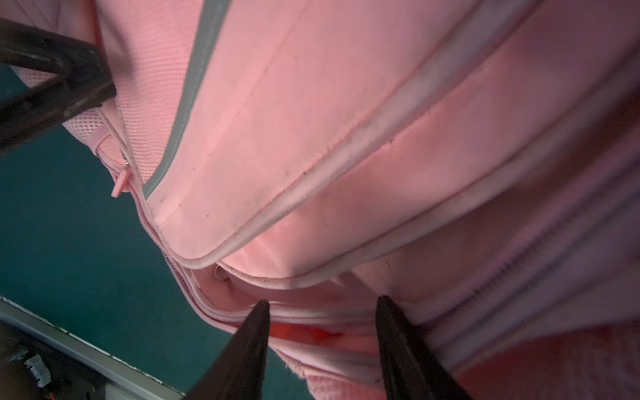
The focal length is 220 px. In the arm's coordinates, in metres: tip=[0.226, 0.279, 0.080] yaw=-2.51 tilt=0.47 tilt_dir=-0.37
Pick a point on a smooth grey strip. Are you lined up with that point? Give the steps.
Smooth grey strip: pixel (196, 63)
Going straight down, the gripper lands at: (326, 306)
Gap right in the picture ≈ -0.043 m
Gap up in the picture ≈ 0.094 m
Picture right, in the arm's axes = (cos(yaw), sin(yaw)) = (cos(-2.51), sin(-2.51)) = (-0.807, -0.590)
Picture up, in the arm's axes = (-sin(yaw), cos(yaw)) = (0.590, -0.807)
Move = gap right × picture right + gap up × picture up = -0.043 × (-0.807, -0.590) + 0.094 × (0.590, -0.807) = (0.090, -0.050) m
New position = tip + move = (0.226, 0.279) + (0.090, -0.050) = (0.316, 0.229) m
Length of the move = √(0.090² + (-0.050)²) = 0.103 m
Lined up (within 0.02 m)? 0.103 ≥ 0.02, so no
